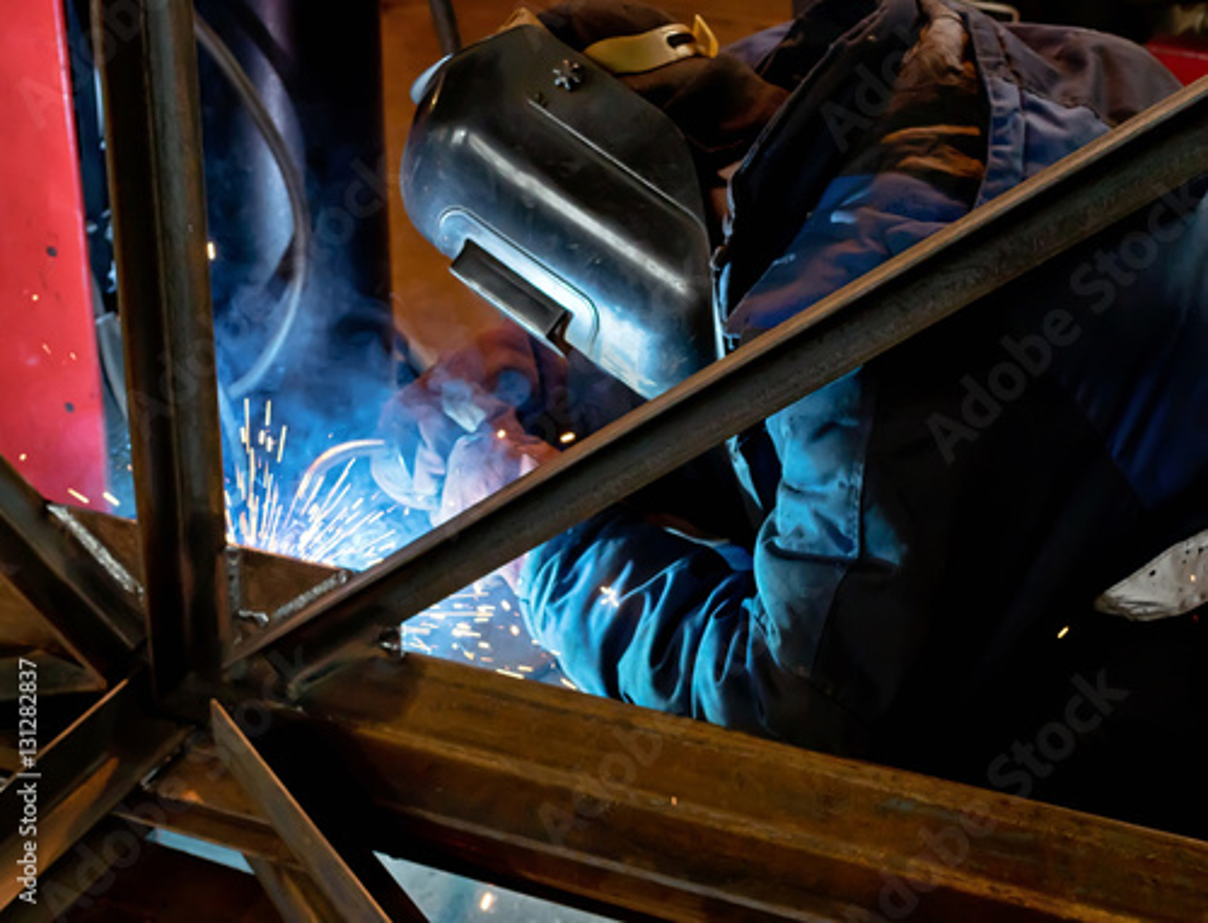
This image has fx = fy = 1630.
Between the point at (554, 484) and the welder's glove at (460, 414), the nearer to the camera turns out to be the point at (554, 484).
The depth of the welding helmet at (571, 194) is 118 centimetres.
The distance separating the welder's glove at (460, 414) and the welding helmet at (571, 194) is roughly 30 centimetres.
